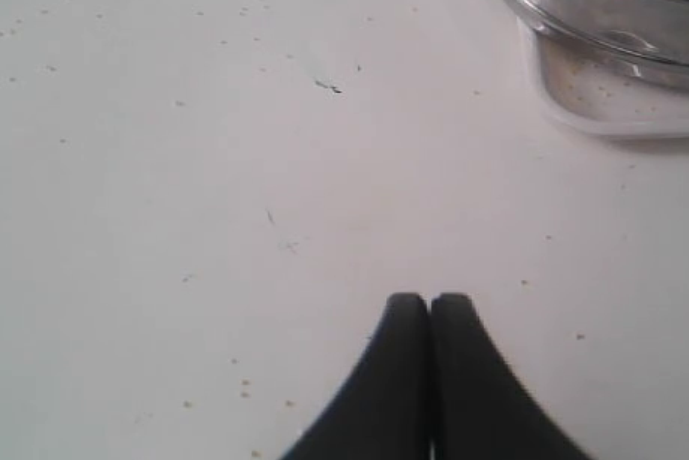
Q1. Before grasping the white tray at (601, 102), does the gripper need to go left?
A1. No.

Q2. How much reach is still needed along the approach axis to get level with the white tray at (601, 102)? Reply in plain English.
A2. Along the gripper's pointing direction, the white tray at (601, 102) lies ahead of the fingertips by 19.2 centimetres.

